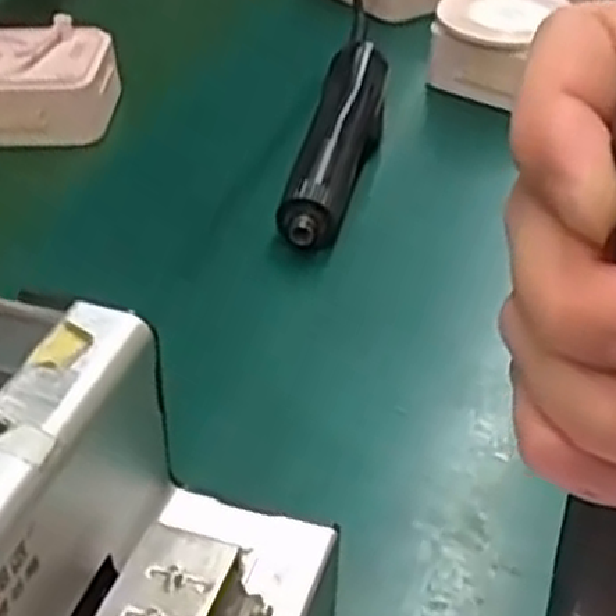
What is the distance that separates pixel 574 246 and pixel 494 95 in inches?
22.34

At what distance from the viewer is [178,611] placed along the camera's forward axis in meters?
0.257

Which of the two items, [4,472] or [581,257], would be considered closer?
[581,257]

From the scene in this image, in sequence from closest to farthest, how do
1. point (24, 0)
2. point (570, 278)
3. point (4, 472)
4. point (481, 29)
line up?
1. point (570, 278)
2. point (4, 472)
3. point (481, 29)
4. point (24, 0)

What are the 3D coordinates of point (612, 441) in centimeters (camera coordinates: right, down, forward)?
(5.4, 2.4, 18.0)

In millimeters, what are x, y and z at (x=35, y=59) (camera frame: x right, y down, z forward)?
(-180, -164, 713)

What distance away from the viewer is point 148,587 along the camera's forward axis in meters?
0.262

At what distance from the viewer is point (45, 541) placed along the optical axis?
291mm

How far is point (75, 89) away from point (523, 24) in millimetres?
305

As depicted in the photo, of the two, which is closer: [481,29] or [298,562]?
[298,562]

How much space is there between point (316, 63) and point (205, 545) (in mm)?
999

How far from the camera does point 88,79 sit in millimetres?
693

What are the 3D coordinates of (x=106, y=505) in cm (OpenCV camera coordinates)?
(-6.0, 5.9, 31.0)

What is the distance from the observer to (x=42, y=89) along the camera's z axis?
67.9cm

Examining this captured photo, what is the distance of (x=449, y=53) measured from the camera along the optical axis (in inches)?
28.18

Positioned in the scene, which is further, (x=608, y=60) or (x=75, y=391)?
(x=75, y=391)

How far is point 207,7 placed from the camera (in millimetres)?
1171

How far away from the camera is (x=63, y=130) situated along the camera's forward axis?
0.705m

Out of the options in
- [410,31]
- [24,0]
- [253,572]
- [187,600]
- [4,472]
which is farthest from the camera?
[24,0]

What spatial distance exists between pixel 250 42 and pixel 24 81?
21.97 inches

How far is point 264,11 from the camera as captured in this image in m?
1.162

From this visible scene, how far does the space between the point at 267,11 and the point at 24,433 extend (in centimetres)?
98.1

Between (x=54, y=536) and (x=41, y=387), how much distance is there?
5.7 cm
